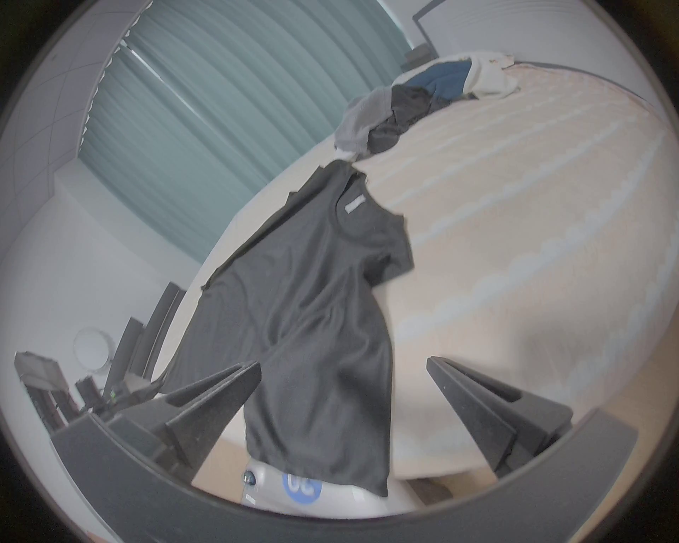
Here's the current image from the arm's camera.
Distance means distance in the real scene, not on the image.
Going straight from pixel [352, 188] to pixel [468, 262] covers 23.4 centimeters.
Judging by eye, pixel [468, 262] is 11.8 centimeters from the camera.
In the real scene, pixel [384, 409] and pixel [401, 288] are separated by 8.9 centimeters, point to point.
